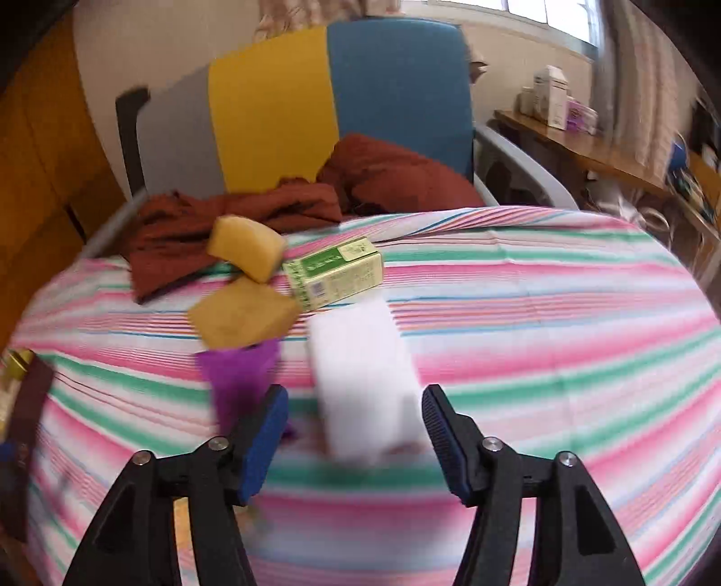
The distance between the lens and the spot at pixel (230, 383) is 142 millimeters.
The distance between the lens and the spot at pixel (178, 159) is 691 millimeters.
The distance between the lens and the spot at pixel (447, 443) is 83 millimeters.
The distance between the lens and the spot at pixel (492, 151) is 528 millimeters.
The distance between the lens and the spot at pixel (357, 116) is 606 millimeters.
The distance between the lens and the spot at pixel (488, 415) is 147 millimeters.
